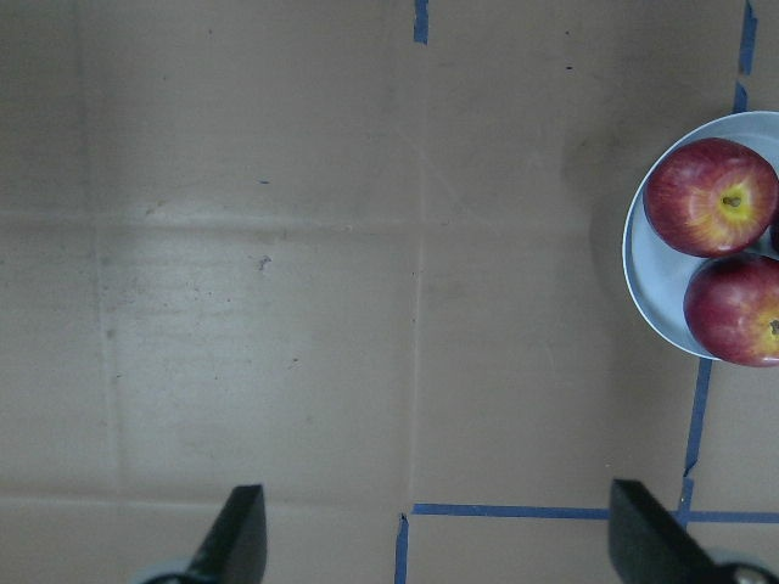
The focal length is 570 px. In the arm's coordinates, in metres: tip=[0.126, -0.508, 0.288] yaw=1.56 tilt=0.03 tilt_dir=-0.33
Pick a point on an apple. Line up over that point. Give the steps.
Apple: at (712, 191)
Where the gripper would land: (413, 319)
Gap right in the image ≈ 0.190 m
Gap up in the image ≈ 0.092 m
Image right, in the arm's axes = (cos(yaw), sin(yaw)) = (cos(1.56), sin(1.56)) = (0.011, 1.000)
Image up, in the arm's axes = (-sin(yaw), cos(yaw)) = (-1.000, 0.011)
Move = gap right × image right + gap up × image up = 0.190 × (0.011, 1.000) + 0.092 × (-1.000, 0.011) = (-0.090, 0.191) m
Goal = tip + move = (0.126, -0.508) + (-0.090, 0.191) = (0.036, -0.317) m
Length of the move = √((-0.090)² + 0.191²) = 0.211 m
Already lined up (within 0.02 m)? 0.211 ≥ 0.02, so no
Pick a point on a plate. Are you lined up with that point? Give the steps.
Plate: at (659, 270)
Where the gripper would land: (413, 319)
Gap right in the image ≈ 0.188 m
Gap up in the image ≈ 0.036 m
Image right, in the arm's axes = (cos(yaw), sin(yaw)) = (cos(1.56), sin(1.56)) = (0.011, 1.000)
Image up, in the arm's axes = (-sin(yaw), cos(yaw)) = (-1.000, 0.011)
Move = gap right × image right + gap up × image up = 0.188 × (0.011, 1.000) + 0.036 × (-1.000, 0.011) = (-0.034, 0.188) m
Goal = tip + move = (0.126, -0.508) + (-0.034, 0.188) = (0.092, -0.320) m
Length of the move = √((-0.034)² + 0.188²) = 0.191 m
Lined up (within 0.02 m)? 0.191 ≥ 0.02, so no
